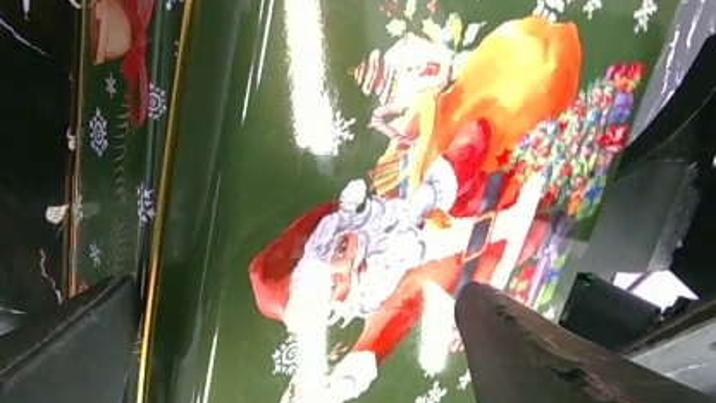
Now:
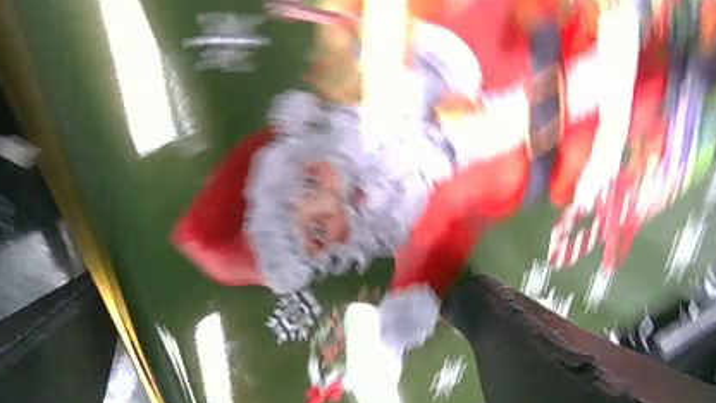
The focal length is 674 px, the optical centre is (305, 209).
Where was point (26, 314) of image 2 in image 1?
on the gripper
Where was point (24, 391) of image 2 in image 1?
on the gripper
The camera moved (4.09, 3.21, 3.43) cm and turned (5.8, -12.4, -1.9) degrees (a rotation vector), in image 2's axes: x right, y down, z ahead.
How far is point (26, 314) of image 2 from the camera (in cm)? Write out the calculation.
Same point in image 1: it moves with the camera, so can't triangulate
Depth by eye ≈ 11.4 cm
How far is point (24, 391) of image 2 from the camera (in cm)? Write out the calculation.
Same point in image 1: it moves with the camera, so can't triangulate
Depth by eye ≈ 9.8 cm
